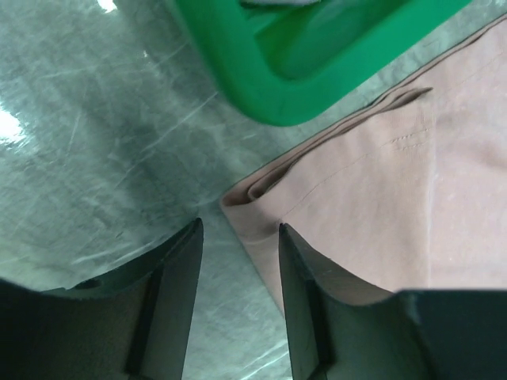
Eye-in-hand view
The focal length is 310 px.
Would the gripper have to move left or right to meet the pink cloth seen at column 394, row 191? Right, that's it.
How far is the pink cloth seen at column 394, row 191 beyond where the jaws currently end, along the gripper axis? The pink cloth seen at column 394, row 191 is 0.04 m ahead.
